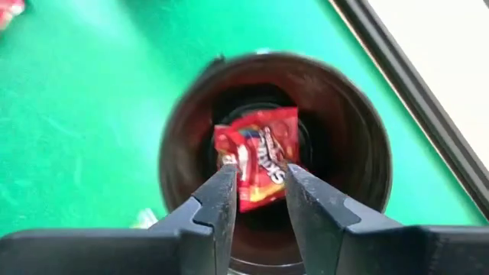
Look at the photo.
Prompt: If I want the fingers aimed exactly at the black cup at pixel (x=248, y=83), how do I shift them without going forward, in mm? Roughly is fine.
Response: left 6 millimeters, up 24 millimeters

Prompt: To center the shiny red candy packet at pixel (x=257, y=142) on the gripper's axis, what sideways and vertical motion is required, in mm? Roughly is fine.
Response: right 2 millimeters, down 34 millimeters

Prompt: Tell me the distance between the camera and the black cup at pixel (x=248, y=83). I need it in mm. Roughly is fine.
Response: 202 millimeters

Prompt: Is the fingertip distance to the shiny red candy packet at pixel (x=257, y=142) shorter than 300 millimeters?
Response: yes

